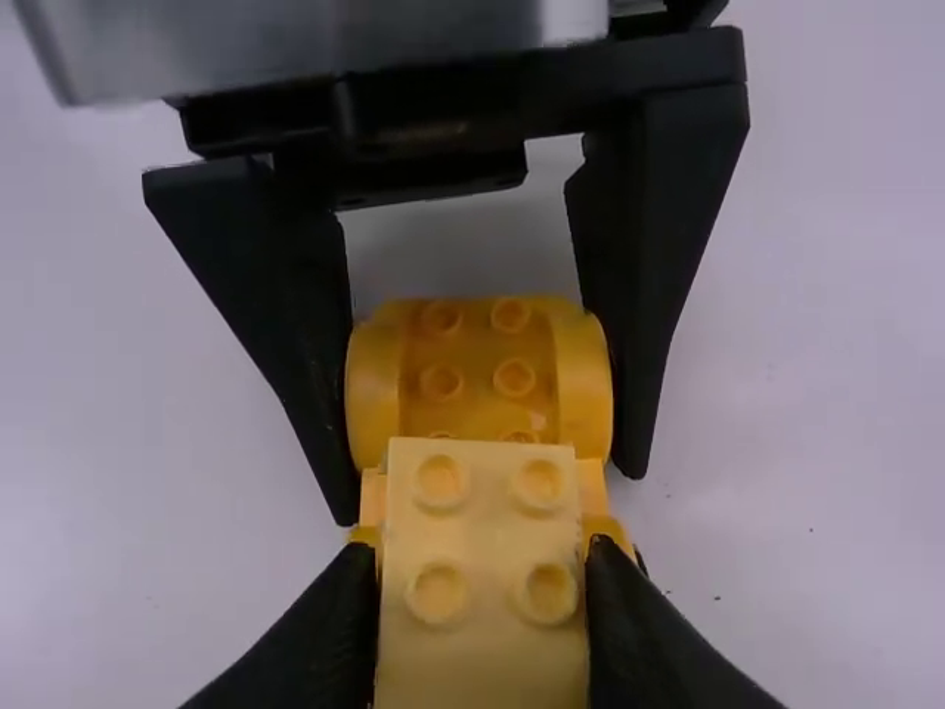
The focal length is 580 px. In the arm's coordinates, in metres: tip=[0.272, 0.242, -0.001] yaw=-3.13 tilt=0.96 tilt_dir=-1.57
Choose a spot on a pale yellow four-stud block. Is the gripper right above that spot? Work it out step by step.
Pale yellow four-stud block: at (490, 510)
Where the gripper would land: (478, 573)
Error right in the picture ≈ 0.002 m
Error up in the picture ≈ 0.009 m
Picture right, in the arm's axes = (cos(yaw), sin(yaw)) = (cos(-3.13), sin(-3.13)) = (-1.000, -0.012)
Picture up, in the arm's axes = (-sin(yaw), cos(yaw)) = (0.012, -1.000)
Move = error right × picture right + error up × picture up = 0.002 × (-1.000, -0.012) + 0.009 × (0.012, -1.000) = (-0.002, -0.009) m
Goal = tip + move = (0.272, 0.242) + (-0.002, -0.009) = (0.270, 0.233) m
Distance to move = √((-0.002)² + (-0.009)²) = 0.009 m
Lined up (within 0.02 m)? 0.009 < 0.02, so yes
